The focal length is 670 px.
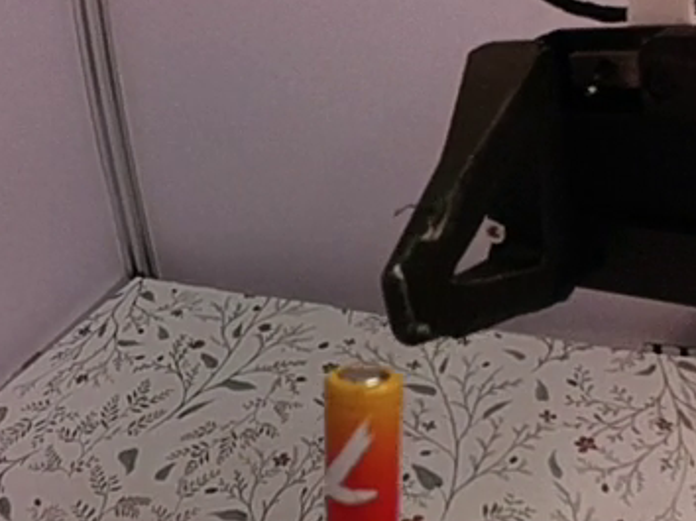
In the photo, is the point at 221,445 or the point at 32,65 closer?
the point at 221,445

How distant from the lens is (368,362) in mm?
641

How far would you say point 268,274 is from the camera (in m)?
0.824

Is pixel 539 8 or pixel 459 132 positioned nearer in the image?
pixel 459 132

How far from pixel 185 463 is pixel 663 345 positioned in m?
0.502

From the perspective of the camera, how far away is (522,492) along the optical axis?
1.564 ft

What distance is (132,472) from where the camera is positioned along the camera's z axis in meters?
0.521

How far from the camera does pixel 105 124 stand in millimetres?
779

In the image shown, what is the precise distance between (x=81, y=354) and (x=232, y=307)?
0.178 m

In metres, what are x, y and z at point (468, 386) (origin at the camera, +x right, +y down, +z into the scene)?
(0.110, 0.114, 0.597)

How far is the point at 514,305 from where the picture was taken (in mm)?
145

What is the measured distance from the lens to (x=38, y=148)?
690 millimetres

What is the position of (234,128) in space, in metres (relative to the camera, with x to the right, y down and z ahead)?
(-0.128, -0.149, 0.745)

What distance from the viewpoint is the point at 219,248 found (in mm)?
831

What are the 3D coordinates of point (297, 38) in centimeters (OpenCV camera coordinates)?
(-5.2, -23.0, 67.0)

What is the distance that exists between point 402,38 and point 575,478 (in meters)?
0.434

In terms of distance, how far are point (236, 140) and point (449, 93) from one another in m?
0.253

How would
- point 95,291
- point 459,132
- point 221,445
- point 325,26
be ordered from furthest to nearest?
point 95,291 → point 325,26 → point 221,445 → point 459,132

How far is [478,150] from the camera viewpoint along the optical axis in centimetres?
12.7

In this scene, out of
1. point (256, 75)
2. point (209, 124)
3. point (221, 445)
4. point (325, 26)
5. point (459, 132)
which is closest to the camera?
point (459, 132)

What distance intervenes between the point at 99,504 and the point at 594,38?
1.620ft

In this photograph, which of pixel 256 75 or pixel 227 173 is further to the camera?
pixel 227 173

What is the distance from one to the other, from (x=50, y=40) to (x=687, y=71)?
72.0 centimetres
